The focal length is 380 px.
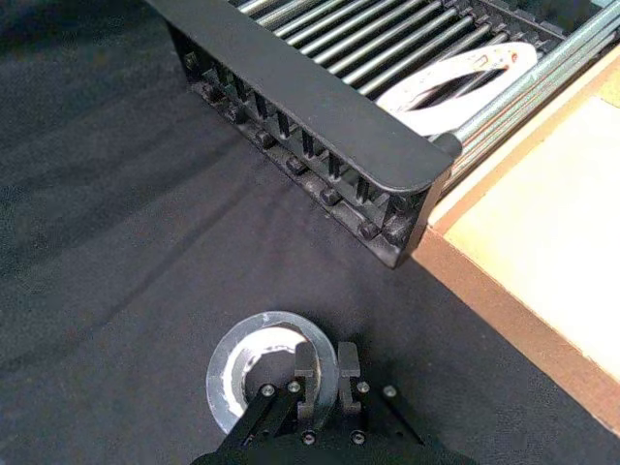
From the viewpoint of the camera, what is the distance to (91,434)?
18.3cm

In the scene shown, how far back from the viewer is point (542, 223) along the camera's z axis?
0.739 feet

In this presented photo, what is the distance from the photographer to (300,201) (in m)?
0.243

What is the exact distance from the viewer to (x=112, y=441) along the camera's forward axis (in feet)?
0.595

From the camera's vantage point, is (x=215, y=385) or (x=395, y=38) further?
(x=395, y=38)

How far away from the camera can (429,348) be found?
19.5 cm

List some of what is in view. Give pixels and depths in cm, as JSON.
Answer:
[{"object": "silver tape", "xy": [255, 372], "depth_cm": 18.8}]

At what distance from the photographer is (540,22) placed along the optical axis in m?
0.290

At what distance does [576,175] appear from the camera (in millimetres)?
240

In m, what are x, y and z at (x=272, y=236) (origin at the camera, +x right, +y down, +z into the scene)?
(-0.024, -0.001, 0.232)

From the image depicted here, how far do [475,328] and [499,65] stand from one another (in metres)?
0.160

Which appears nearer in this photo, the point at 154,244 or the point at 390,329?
the point at 390,329

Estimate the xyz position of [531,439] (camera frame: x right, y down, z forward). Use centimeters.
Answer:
(10.0, 9.2, 17.3)

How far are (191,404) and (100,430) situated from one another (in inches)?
1.77

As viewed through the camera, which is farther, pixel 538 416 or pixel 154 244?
pixel 154 244

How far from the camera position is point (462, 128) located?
0.162 meters

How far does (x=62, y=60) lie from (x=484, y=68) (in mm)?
342

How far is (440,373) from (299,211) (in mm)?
121
